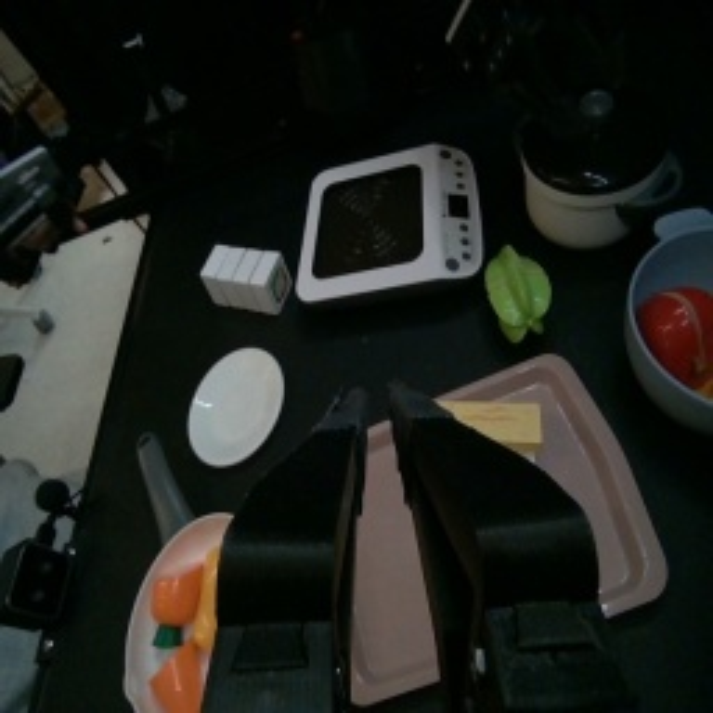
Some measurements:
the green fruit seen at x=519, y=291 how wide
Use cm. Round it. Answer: Around 5 centimeters, I'd say.
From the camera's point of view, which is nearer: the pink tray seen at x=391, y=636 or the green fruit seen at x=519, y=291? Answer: The pink tray is in front.
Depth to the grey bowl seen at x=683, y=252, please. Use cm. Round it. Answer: The grey bowl seen at x=683, y=252 sits about 33 centimeters away.
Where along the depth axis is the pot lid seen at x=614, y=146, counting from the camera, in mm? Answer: Approximately 357 millimeters.
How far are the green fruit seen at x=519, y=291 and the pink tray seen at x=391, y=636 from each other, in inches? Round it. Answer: Roughly 9 inches in a straight line.
